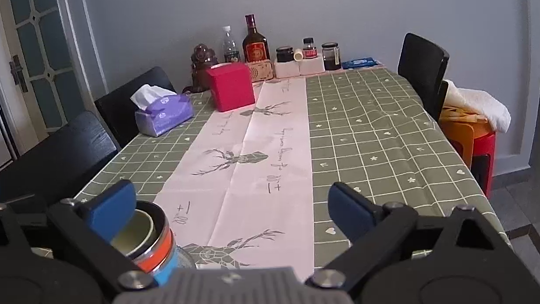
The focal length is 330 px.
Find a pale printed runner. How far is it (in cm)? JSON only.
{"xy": [236, 199], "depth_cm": 56.4}
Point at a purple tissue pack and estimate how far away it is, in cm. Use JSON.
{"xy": [166, 112], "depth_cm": 94.5}
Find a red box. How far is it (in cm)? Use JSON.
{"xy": [229, 81], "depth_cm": 99.9}
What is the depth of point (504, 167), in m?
1.244
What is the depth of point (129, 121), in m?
1.030
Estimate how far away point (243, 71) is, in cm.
100.1
